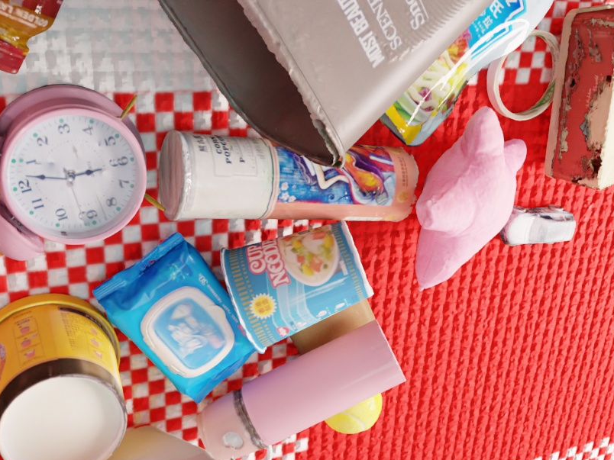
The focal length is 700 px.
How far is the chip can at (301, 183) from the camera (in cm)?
59.5
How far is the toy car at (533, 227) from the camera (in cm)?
76.1
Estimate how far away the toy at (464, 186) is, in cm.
65.8
